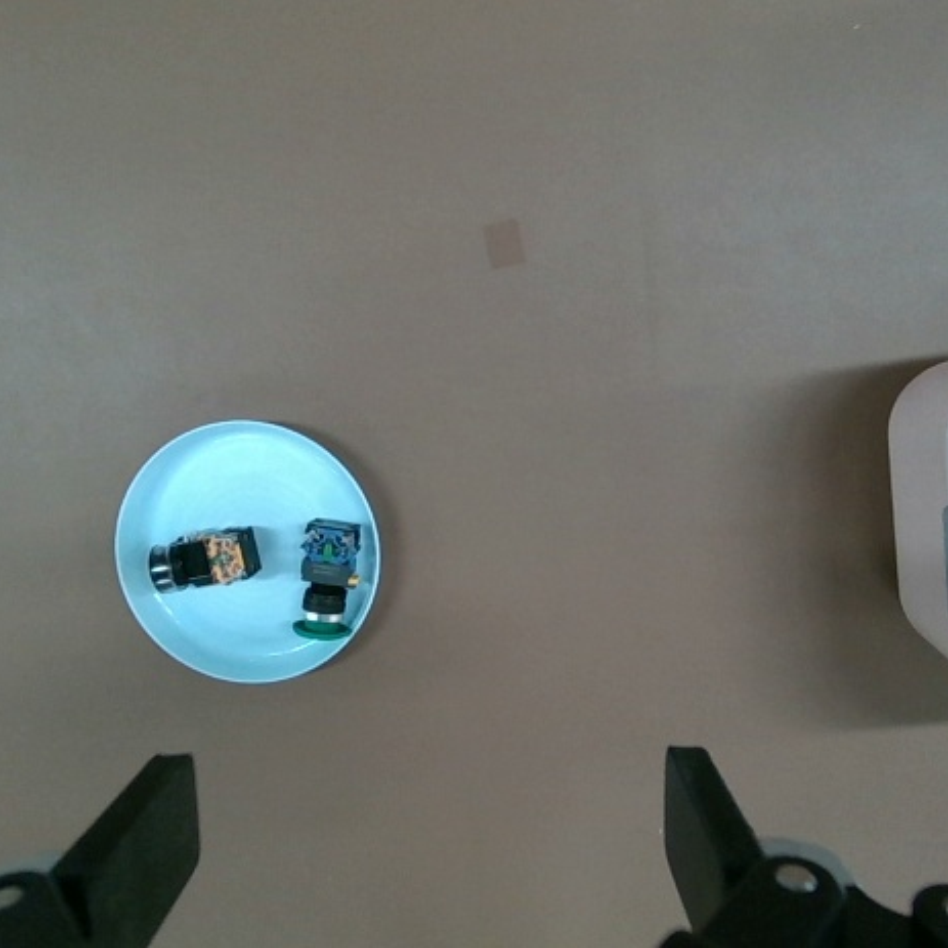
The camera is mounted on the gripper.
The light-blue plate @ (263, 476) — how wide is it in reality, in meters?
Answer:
Best guess: 0.185 m.
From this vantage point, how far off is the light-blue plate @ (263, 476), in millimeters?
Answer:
Somewhere near 555 mm.
